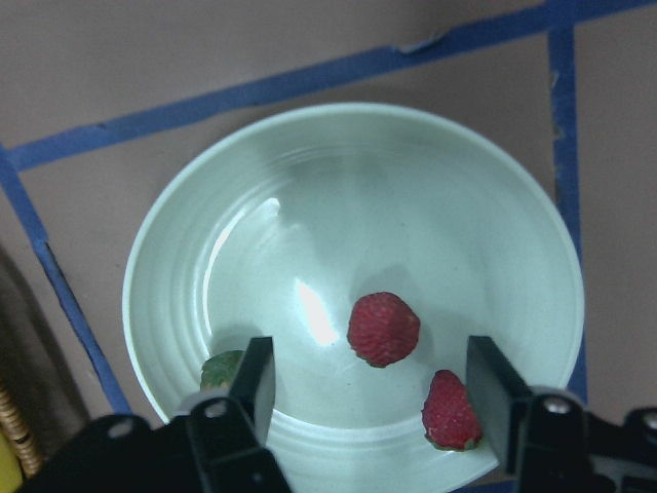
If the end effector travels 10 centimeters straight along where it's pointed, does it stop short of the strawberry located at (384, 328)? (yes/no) No
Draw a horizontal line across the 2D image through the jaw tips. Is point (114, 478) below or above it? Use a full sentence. Point (114, 478) appears below the jaw tips in the 2D image.
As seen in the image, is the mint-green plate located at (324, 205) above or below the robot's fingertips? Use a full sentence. In the image, the mint-green plate located at (324, 205) is above the robot's fingertips.
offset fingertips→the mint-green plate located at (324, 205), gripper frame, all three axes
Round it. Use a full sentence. You'd move 2 centimeters to the left, 4 centimeters up and 6 centimeters forward.
